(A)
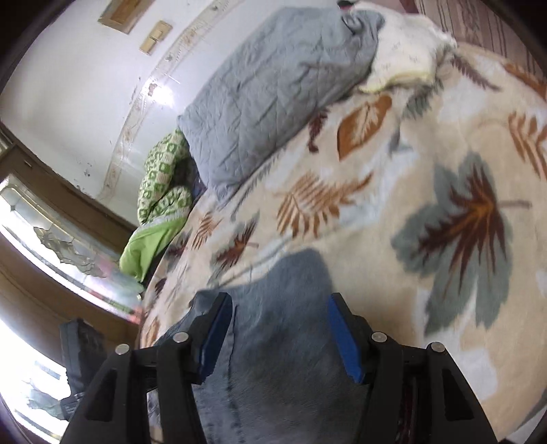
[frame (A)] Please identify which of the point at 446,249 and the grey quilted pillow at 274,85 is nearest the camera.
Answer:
The nearer to the camera, of the point at 446,249 and the grey quilted pillow at 274,85, is the point at 446,249.
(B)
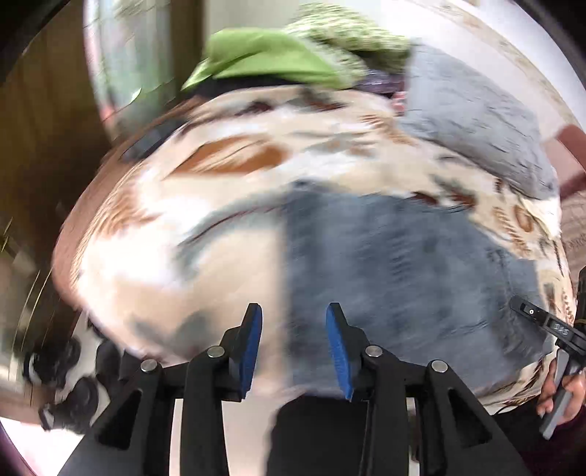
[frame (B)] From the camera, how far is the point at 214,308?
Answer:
Looking through the camera, the point at 214,308 is about 7.2 inches away.
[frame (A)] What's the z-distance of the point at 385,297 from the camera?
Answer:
The camera sees the point at 385,297 at a depth of 5.7 inches.
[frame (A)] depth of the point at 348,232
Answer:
The distance from the camera to the point at 348,232 is 8.3 inches.
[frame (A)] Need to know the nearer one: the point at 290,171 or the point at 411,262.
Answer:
Depth-wise, of the point at 290,171 and the point at 411,262, the nearer is the point at 411,262.
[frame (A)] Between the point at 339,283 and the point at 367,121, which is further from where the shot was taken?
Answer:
Of the point at 367,121 and the point at 339,283, the one farther from the camera is the point at 367,121.
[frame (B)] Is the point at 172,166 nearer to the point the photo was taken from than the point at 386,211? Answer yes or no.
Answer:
no
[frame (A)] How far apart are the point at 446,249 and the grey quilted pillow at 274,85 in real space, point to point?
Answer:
The real-world distance between the point at 446,249 and the grey quilted pillow at 274,85 is approximately 17.2 inches.
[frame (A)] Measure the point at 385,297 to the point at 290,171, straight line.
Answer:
The distance separating the point at 385,297 and the point at 290,171 is roughly 11.8 inches.
